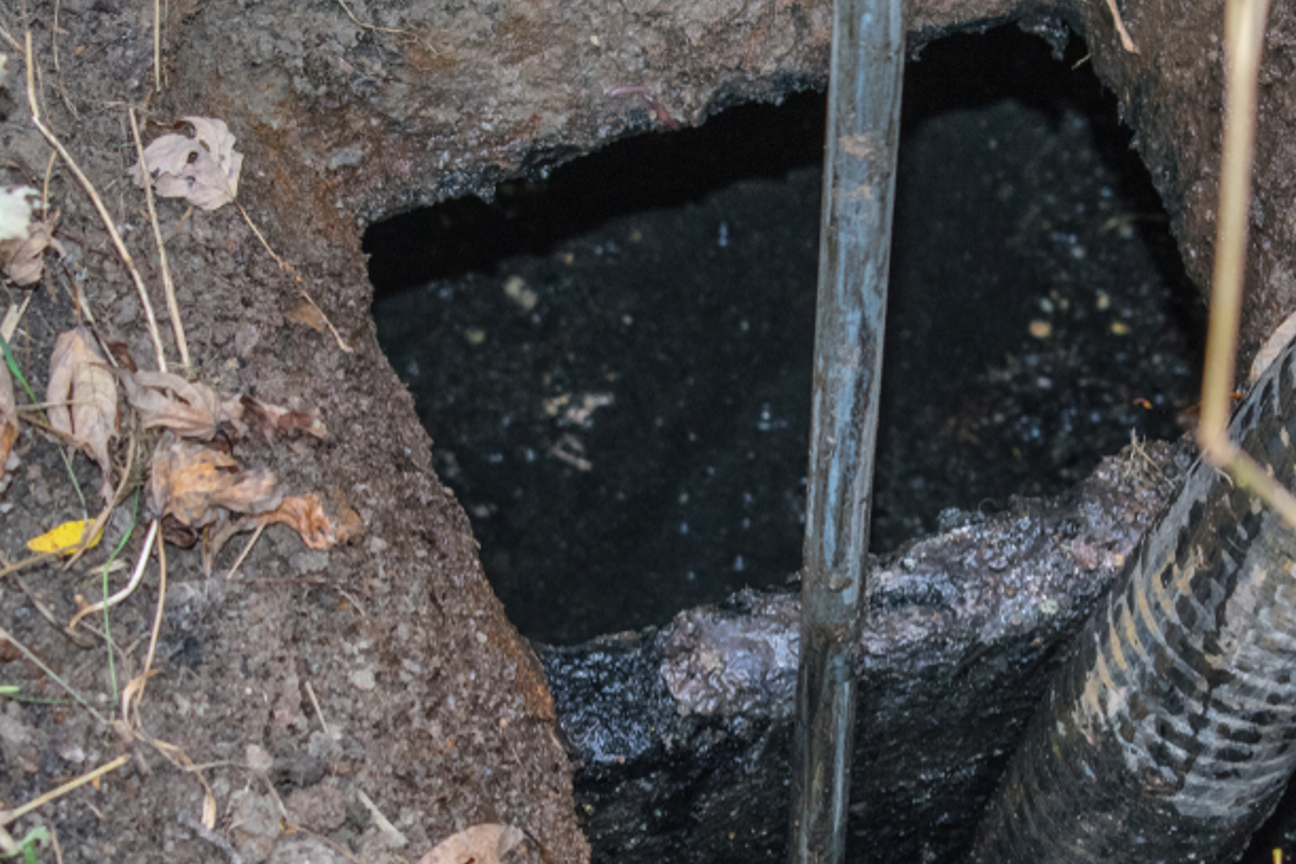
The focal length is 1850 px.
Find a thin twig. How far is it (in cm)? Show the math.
Position in the image: (98, 208)
Endpoints: (26, 39), (166, 369)
Size in pixels = √((166 - 26)² + (369 - 39)²) = 358 px
Actual size ≈ 13.2 cm
Depth = focal length · actual size / size in pixels = 1850 · 13.2 / 358 = 68.2 cm
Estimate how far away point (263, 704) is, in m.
0.663
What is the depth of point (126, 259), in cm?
68.3
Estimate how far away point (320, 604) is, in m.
0.691
